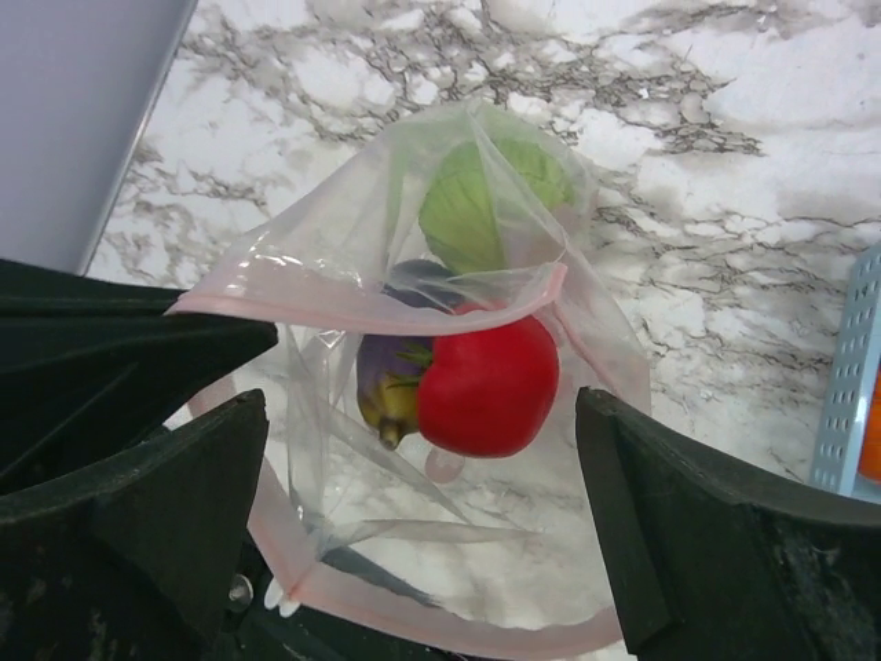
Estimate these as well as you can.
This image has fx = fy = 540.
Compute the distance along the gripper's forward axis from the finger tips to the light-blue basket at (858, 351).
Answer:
The light-blue basket at (858, 351): 0.092 metres.
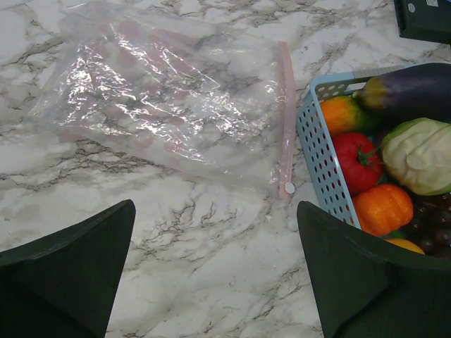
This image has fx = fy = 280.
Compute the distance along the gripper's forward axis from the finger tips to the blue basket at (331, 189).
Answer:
The blue basket at (331, 189): 0.119 metres.
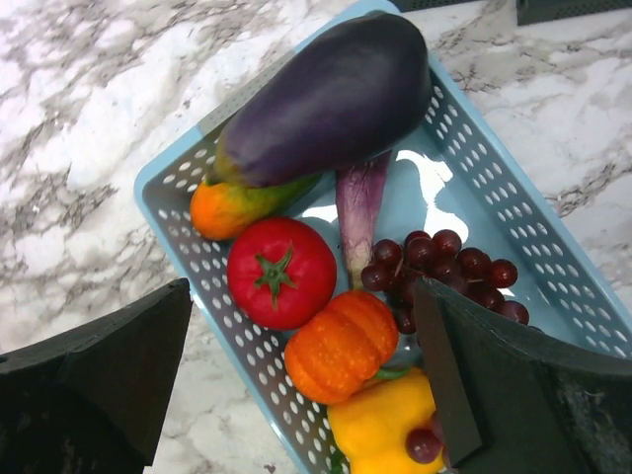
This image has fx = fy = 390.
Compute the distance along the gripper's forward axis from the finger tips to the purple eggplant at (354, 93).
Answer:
The purple eggplant at (354, 93): 0.106 metres.
